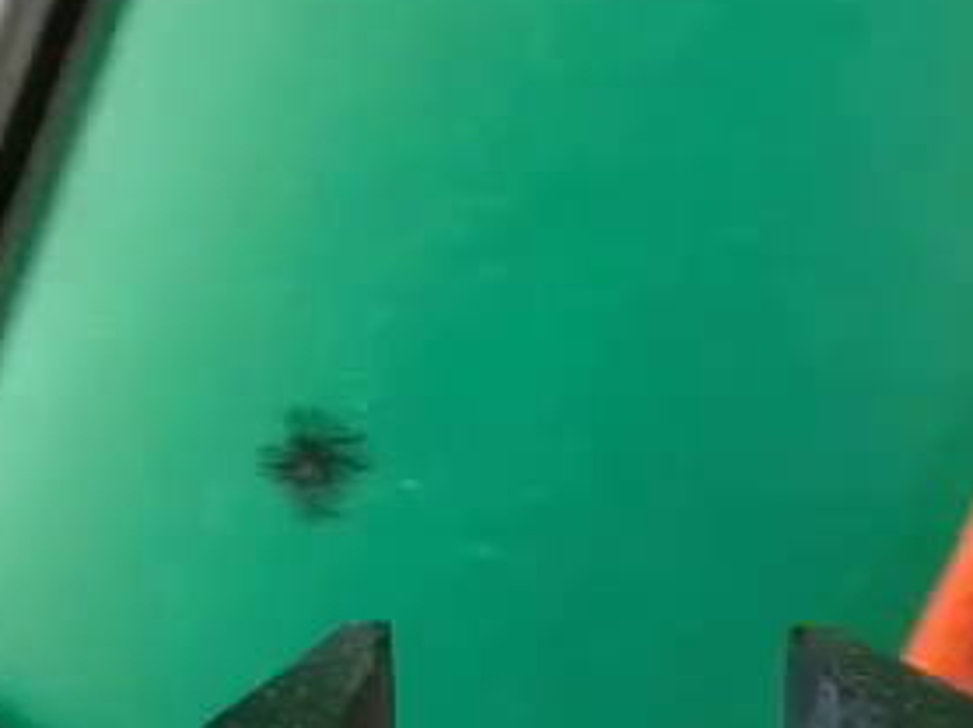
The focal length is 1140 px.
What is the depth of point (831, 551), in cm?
28.8
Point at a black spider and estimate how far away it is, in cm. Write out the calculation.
Location: (313, 463)
Edge pixels: (288, 498), (342, 421)
Size in pixels = √((342 − 288)² + (498 − 421)²) = 94 px
True size ≈ 2.9 cm
Depth = focal length × true size / size in pixels = 1140 × 2.9 / 94 = 35.2 cm
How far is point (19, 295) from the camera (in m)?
0.38
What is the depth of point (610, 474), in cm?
30.8
